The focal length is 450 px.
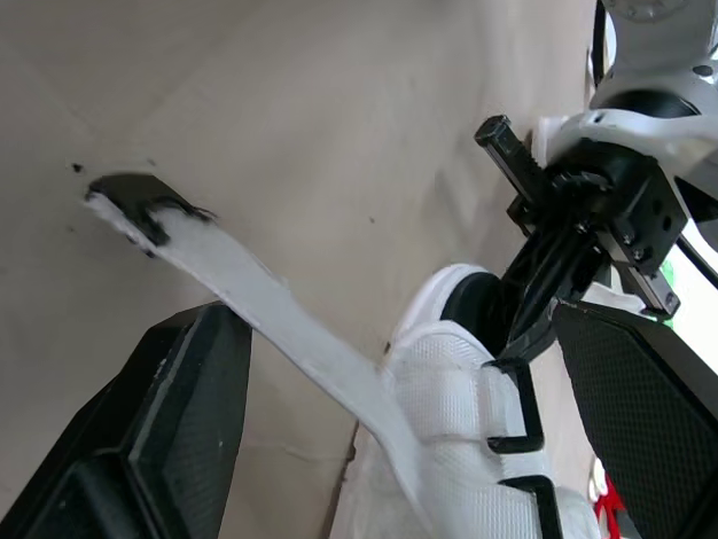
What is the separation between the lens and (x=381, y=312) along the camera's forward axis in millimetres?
175

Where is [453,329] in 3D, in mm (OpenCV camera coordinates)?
(34, 22, 162)

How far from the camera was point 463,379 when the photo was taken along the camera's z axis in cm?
14.9

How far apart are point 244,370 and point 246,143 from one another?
64mm

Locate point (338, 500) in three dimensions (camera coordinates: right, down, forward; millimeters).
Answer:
(-7, 79, 153)

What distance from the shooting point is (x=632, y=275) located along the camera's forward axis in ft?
0.619

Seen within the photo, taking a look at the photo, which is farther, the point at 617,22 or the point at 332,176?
the point at 617,22

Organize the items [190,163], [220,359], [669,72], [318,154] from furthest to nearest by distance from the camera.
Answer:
[669,72], [318,154], [190,163], [220,359]

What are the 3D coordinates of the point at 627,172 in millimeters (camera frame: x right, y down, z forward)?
(104, -37, 172)

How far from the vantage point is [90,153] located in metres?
0.092

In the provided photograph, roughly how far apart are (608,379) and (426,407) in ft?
0.236

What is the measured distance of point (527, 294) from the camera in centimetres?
18.0

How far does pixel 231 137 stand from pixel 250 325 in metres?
0.059

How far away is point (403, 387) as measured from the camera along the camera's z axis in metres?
0.153

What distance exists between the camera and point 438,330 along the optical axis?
16.2cm

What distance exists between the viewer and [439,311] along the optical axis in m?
0.178

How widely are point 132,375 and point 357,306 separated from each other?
0.340ft

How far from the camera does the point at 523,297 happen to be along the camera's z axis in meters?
0.180

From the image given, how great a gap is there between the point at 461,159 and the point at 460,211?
0.026 m

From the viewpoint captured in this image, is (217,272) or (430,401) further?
(430,401)

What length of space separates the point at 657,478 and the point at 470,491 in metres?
0.066

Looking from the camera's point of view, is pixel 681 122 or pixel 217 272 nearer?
pixel 217 272

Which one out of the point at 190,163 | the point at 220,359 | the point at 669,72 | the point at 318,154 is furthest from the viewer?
the point at 669,72
